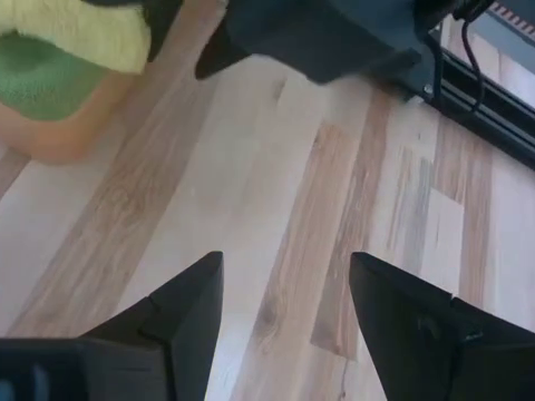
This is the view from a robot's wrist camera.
| gripper move toward the orange tray at pixel x=62, y=127 | Left by 11.1 cm, up by 2.6 cm, forward by 9.5 cm |
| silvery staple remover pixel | No silvery staple remover visible |
